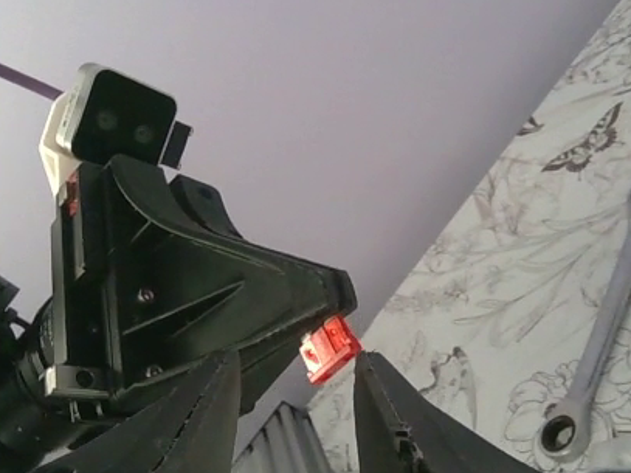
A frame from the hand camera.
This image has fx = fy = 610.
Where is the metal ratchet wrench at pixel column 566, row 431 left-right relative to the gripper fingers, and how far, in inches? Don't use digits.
seven inches right
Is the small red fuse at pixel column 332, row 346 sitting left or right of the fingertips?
right
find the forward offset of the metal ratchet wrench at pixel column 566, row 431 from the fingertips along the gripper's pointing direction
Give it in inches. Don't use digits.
four inches
